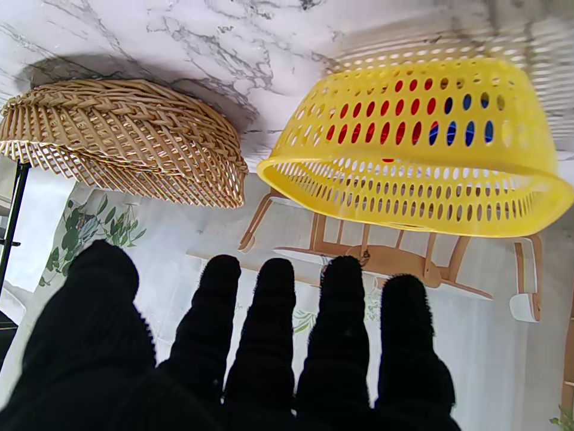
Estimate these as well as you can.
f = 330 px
As the crow flies, the yellow basket at [412, 179] to pixel [341, 142] is fifteen centimetres.
Relative to the camera, the yellow basket at [412, 179] sits at a depth of twenty-nine centimetres.
In the real scene, pixel [542, 307] and pixel [358, 127] are separated by sixty-six centimetres, point to point.
Measured from the camera, pixel [542, 307] is sixty-three centimetres away.
